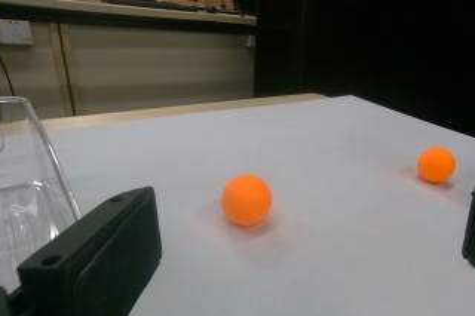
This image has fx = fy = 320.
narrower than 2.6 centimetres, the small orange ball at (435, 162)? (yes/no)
No.

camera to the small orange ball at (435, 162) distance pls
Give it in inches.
13.9 inches.

